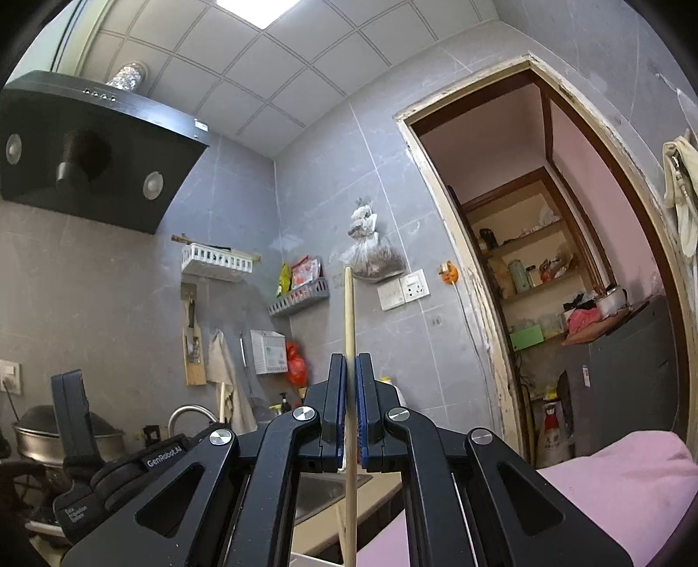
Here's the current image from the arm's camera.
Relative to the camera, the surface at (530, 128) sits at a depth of 1372 mm.
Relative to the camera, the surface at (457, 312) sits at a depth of 739 mm.
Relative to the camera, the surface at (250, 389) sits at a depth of 874 mm.
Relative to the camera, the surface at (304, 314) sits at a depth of 1110 mm.
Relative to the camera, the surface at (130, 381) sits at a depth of 550 mm.
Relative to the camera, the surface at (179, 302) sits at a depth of 777 mm.
